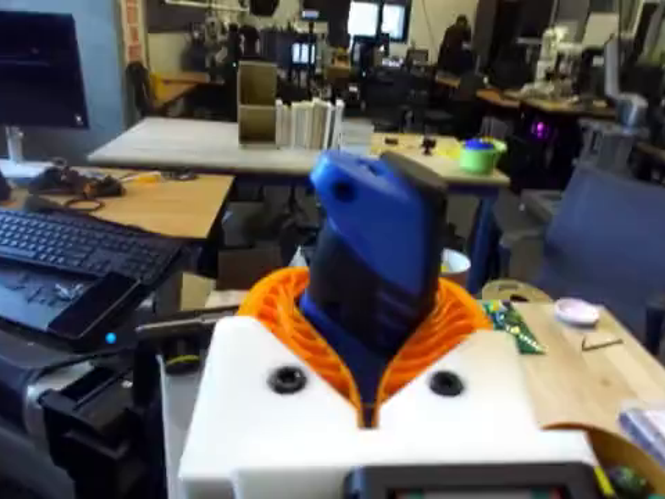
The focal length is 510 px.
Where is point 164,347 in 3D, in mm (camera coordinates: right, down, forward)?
(-96, 56, 295)

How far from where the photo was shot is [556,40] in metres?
4.426

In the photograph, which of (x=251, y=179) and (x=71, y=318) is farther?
(x=251, y=179)

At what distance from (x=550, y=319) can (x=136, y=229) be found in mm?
802

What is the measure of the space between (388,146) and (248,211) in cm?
145.7

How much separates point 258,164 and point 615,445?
1.531 metres

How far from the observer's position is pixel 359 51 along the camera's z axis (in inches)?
173.30

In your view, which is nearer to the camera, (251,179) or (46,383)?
(46,383)

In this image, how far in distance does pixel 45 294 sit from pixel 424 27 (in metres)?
4.886

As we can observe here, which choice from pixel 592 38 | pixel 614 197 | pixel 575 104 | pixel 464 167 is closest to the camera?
pixel 614 197

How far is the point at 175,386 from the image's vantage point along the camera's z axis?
0.296 metres

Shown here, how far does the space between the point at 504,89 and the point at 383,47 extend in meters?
1.191

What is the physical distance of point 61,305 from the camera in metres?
0.845

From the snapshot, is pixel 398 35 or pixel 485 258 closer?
pixel 485 258

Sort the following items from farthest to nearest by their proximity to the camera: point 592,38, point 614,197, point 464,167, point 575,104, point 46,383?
point 592,38 → point 575,104 → point 464,167 → point 614,197 → point 46,383

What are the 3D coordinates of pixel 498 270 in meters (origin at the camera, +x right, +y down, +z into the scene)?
(0.622, 0.081, 1.883)

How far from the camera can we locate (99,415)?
35.4 cm

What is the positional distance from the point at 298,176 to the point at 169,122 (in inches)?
34.89

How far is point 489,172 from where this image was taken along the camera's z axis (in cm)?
195.3

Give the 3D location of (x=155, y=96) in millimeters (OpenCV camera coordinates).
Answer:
(-1275, -1111, 3723)

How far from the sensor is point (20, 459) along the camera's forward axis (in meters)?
0.409

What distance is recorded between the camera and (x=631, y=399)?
29.70 inches

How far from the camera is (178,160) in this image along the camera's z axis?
1823 mm
